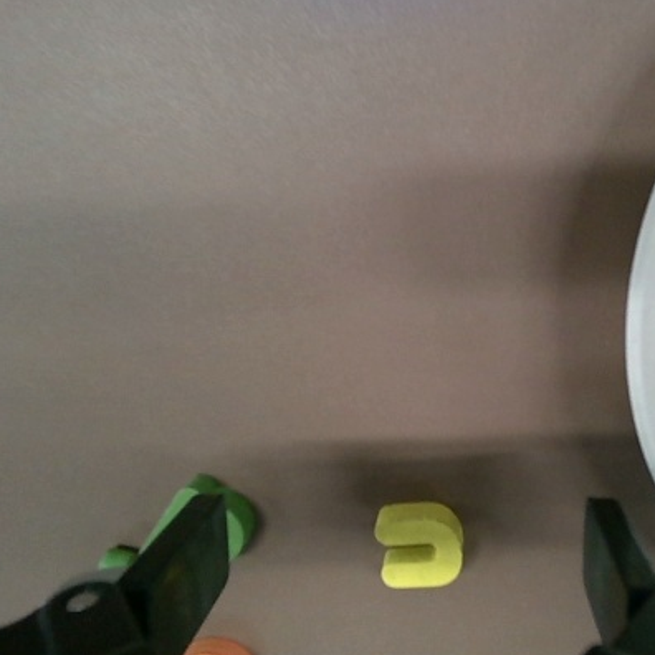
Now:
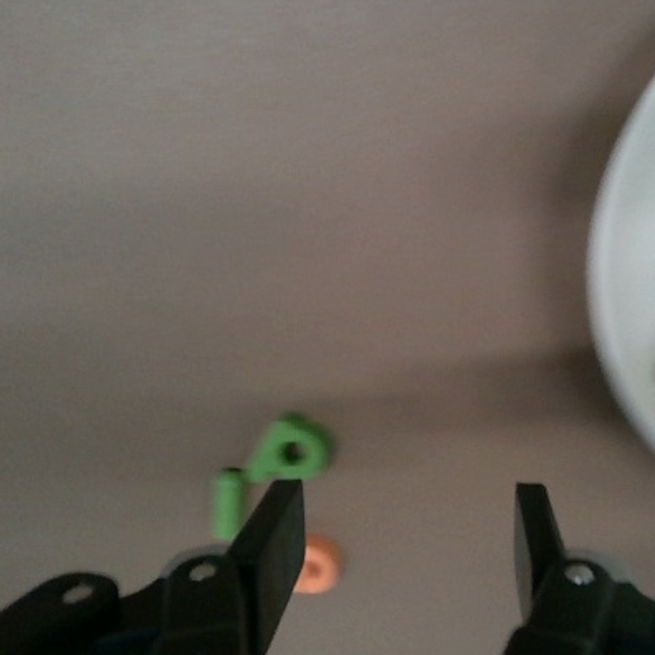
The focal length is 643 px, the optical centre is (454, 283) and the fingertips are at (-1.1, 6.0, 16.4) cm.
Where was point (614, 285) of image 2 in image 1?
[646, 362]
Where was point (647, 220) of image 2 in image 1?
out of view
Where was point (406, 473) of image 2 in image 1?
[350, 567]
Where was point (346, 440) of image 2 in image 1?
[276, 519]
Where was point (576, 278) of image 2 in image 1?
[595, 352]
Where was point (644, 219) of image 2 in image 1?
out of view
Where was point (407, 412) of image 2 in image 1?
[359, 489]
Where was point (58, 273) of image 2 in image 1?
out of view
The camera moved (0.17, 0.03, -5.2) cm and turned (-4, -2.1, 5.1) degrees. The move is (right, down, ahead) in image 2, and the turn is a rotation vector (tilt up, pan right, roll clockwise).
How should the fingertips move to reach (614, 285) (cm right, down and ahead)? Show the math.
In image 1: (646, 362)
Lens distortion: small
Without the rotation = (646, 362) rotated by (4, 2.1, -5.1) degrees = (675, 299)
Shift in x = 675 - 614 = 61 px
Pixels from centre = 675 - 454 = 221 px
Depth = (focal length * move right - pixels from centre * move ahead) / shift = (643 * 0.17 - 221 * (-5.2)) / 61 = (109.31 - (-1149.2)) / 61 = 1258.51 / 61 = 20.6 cm
Right of the camera = (x - centre x) * depth / focal length = (614 - 454) * 20.6 / 643 = 5.1 cm
Down from the camera = (y - centre y) * depth / focal length = (285 - 283) * 20.6 / 643 = 0.1 cm
From the fingertips = (right, down, depth) - fingertips = (5.1, 0.1, 20.6) - (-1.1, 6.0, 16.4) = (6.2, -5.9, 4.2) cm
Would the fingertips close on that exact spot? no
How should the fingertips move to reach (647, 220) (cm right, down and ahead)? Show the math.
In image 1: out of view, so can't triangulate
Depth: about 20.5 cm
Right of the camera = (x - centre x) * depth / focal length = (647 - 454) * 20.5 / 643 = 6.2 cm
Down from the camera = (y - centre y) * depth / focal length = (220 - 283) * 20.5 / 643 = -2.0 cm
From the fingertips = (right, down, depth) - fingertips = (6.2, -2.0, 20.5) - (-1.1, 6.0, 16.4) = (7.3, -8.0, 4.1) cm
Would the fingertips close on that exact spot? no
